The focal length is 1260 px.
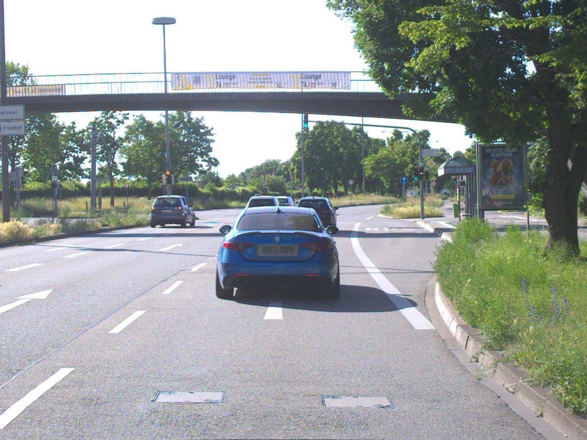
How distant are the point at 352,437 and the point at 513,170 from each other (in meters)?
28.6

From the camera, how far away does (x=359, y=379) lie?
11.2 meters

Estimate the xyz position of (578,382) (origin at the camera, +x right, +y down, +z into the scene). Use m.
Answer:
(2.12, 1.20, 9.38)

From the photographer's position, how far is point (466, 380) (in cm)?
1111

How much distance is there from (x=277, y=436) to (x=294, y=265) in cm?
952

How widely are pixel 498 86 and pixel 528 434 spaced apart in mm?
15093

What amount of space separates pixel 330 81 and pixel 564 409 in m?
47.2

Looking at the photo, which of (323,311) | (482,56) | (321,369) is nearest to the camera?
(321,369)

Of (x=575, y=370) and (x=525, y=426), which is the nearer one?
(x=525, y=426)

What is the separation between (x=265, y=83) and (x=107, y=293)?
35634 millimetres

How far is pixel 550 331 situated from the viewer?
12424 millimetres

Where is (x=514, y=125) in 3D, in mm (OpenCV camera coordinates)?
(4400, -1875, 25104)

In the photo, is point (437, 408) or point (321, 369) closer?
point (437, 408)

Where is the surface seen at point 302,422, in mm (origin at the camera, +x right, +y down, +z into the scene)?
(67, 1428, 8926)

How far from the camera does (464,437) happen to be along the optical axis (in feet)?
27.5

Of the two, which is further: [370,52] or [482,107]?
[370,52]

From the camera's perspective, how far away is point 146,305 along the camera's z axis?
1840 centimetres

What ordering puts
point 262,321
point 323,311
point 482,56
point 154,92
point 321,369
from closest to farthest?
point 321,369 < point 262,321 < point 323,311 < point 482,56 < point 154,92

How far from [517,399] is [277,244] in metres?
8.13

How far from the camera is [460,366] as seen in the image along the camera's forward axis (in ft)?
39.9

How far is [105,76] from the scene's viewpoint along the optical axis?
5621 centimetres

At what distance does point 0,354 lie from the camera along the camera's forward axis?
12.6 m

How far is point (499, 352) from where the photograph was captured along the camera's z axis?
1176 centimetres
